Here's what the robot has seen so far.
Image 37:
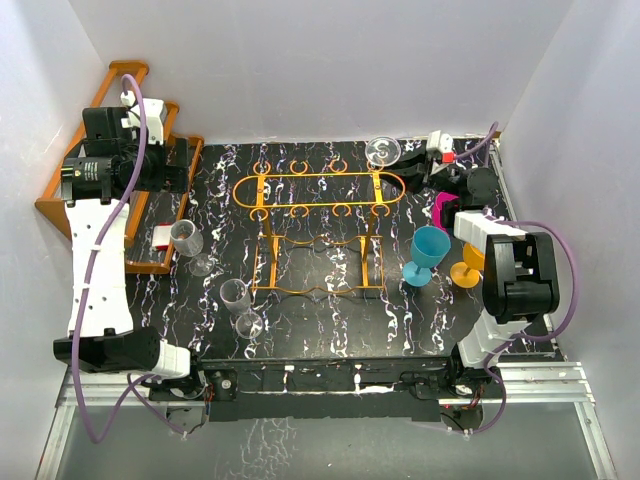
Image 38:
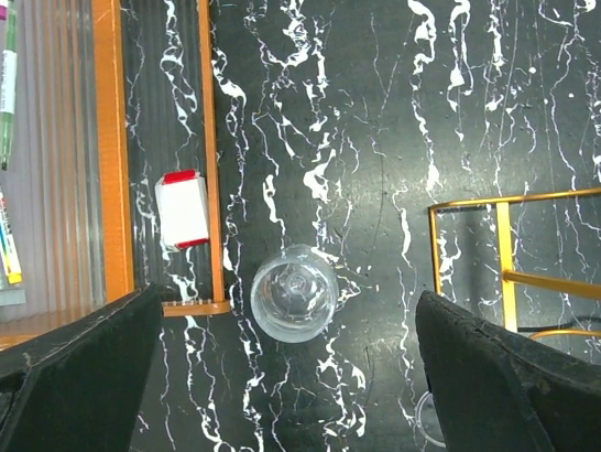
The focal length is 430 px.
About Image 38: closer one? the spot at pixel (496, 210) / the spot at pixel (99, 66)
the spot at pixel (99, 66)
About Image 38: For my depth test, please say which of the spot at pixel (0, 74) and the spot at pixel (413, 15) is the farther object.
the spot at pixel (413, 15)
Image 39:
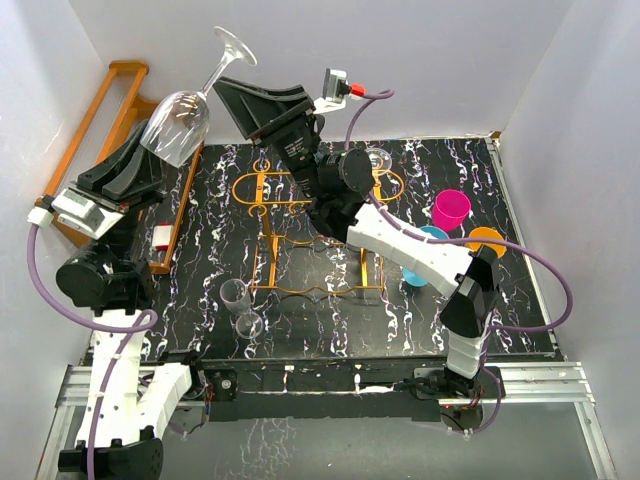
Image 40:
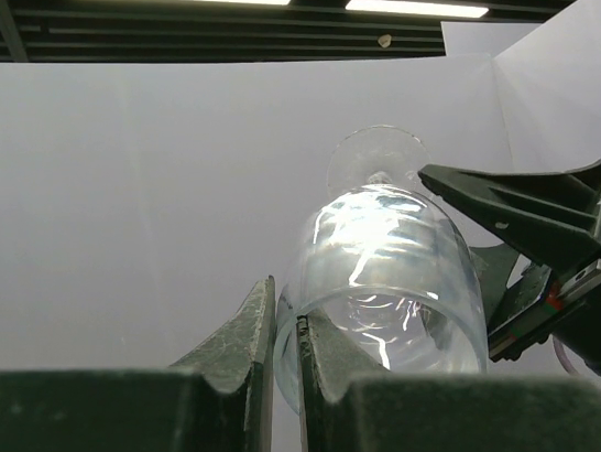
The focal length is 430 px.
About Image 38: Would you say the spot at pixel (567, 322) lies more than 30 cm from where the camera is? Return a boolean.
true
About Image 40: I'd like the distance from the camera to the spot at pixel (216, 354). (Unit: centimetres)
8.6 cm
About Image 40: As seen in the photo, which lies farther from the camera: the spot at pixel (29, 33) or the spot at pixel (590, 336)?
the spot at pixel (29, 33)
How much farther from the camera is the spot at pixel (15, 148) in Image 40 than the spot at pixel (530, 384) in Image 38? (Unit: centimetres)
54.8 cm
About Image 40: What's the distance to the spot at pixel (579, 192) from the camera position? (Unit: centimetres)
22.4 cm
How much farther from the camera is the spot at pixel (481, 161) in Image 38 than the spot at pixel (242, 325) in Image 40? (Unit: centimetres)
36.4 cm
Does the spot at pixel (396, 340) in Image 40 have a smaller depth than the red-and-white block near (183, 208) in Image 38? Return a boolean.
true
